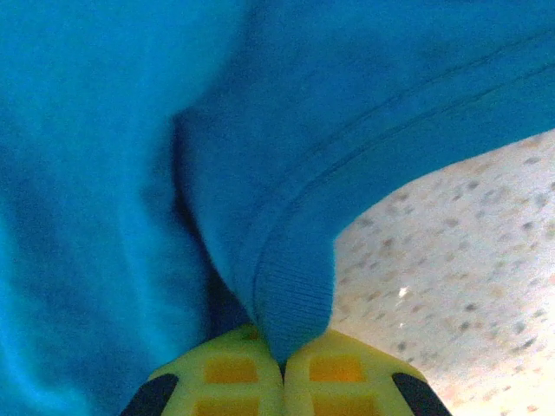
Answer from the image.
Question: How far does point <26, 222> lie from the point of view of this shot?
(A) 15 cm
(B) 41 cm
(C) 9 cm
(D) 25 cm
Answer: C

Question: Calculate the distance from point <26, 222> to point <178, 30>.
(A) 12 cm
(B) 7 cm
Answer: B

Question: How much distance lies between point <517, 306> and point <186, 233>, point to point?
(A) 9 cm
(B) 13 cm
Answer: A

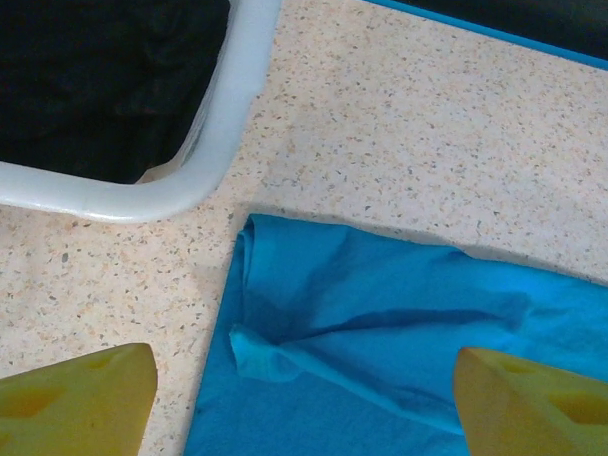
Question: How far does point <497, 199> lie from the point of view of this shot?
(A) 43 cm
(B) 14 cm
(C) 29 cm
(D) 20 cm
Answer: C

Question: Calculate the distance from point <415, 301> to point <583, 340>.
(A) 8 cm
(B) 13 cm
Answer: B

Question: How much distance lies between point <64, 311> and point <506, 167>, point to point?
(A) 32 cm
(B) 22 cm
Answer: A

